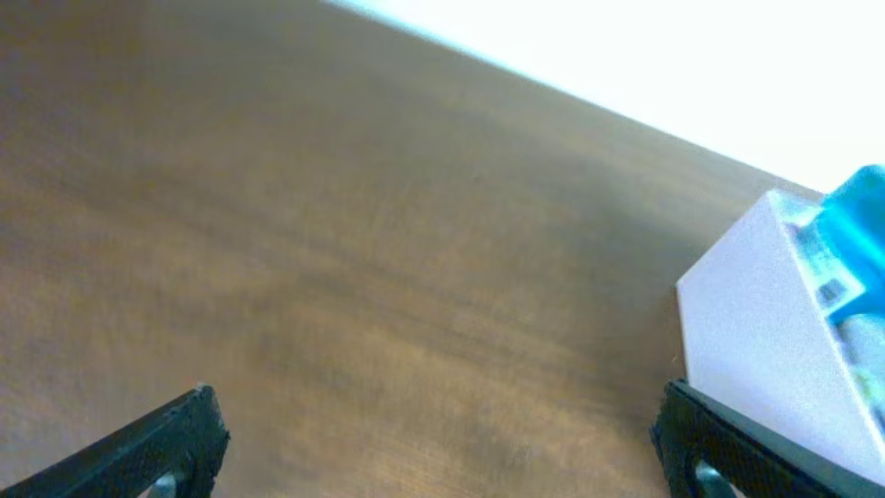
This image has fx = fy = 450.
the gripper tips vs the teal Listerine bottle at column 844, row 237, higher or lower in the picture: Lower.
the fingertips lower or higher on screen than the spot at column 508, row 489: Higher.
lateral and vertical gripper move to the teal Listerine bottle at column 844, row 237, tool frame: Right by 21.0 cm, then down by 2.4 cm.
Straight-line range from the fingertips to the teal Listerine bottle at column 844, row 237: 25.5 cm.
